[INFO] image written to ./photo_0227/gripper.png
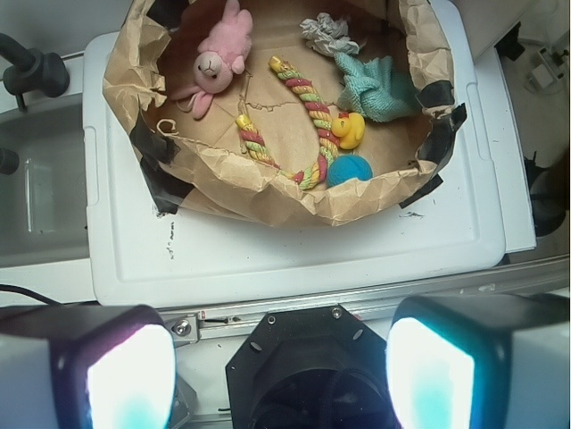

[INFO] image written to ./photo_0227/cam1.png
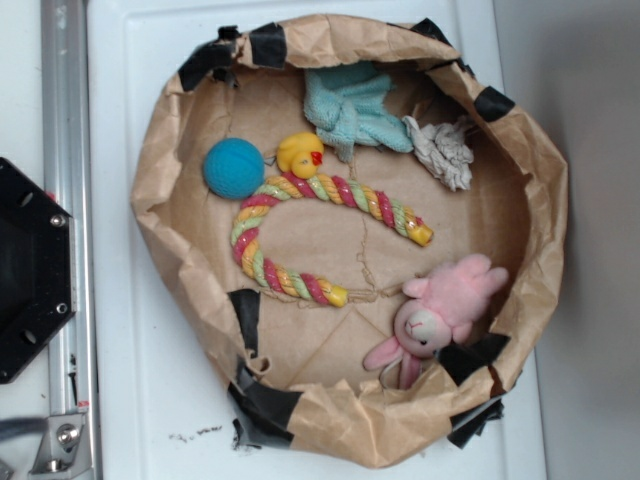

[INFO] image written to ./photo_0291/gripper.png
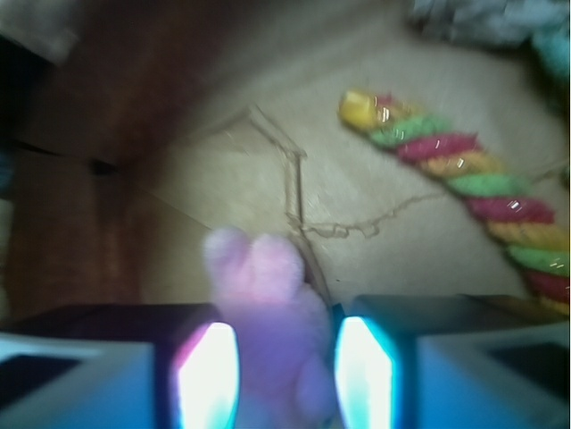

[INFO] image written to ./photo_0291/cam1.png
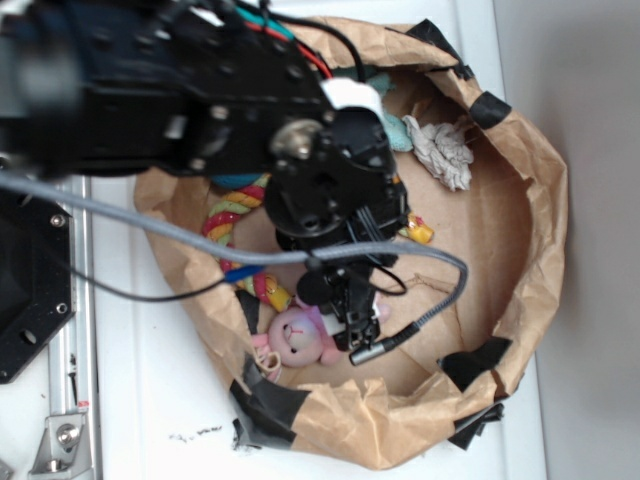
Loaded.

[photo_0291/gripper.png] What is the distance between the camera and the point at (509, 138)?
Depth: 9.2 cm.
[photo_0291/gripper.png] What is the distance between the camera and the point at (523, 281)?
Its depth is about 9.1 cm.
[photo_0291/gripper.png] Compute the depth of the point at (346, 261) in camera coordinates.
Looks like 11.3 cm.
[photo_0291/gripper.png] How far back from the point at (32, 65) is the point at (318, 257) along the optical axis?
By about 4.5 cm.
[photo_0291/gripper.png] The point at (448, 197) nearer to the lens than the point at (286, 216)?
Yes
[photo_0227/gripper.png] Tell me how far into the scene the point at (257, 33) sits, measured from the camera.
29.1 cm, roughly.
